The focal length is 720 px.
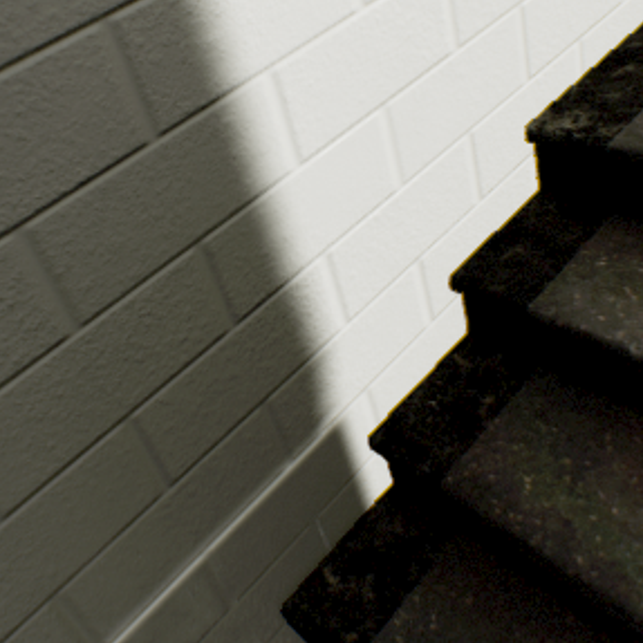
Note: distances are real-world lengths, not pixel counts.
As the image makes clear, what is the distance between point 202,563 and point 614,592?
2.04ft

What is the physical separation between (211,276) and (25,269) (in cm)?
28

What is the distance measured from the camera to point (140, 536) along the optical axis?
1.12 m

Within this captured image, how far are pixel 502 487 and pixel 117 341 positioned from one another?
2.38 feet

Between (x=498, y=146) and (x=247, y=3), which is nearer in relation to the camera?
(x=247, y=3)

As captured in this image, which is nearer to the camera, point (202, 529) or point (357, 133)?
point (357, 133)

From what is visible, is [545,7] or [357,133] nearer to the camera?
[357,133]

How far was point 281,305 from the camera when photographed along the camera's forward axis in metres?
1.15

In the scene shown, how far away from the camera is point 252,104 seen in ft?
3.12

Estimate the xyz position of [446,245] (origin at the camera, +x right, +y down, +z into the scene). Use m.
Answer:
(0.24, -0.16, 1.42)

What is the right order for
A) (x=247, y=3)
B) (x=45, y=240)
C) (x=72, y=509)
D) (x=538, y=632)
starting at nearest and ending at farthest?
(x=45, y=240), (x=247, y=3), (x=72, y=509), (x=538, y=632)

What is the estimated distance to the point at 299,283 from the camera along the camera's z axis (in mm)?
1160

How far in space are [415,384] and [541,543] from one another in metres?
0.38

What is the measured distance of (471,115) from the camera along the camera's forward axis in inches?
52.1

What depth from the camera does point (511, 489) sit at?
1.32 meters

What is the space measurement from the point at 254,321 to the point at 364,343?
291 mm

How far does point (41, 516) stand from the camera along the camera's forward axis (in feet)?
3.20

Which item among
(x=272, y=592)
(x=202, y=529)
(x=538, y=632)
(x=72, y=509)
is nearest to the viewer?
(x=72, y=509)

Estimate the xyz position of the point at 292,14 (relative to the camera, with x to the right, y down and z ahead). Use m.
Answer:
(-0.04, -0.43, 0.94)

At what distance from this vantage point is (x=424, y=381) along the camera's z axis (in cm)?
152

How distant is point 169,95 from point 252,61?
138 millimetres

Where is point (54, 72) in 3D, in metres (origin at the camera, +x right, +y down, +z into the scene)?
(-0.30, -0.28, 0.74)

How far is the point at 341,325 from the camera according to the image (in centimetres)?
128
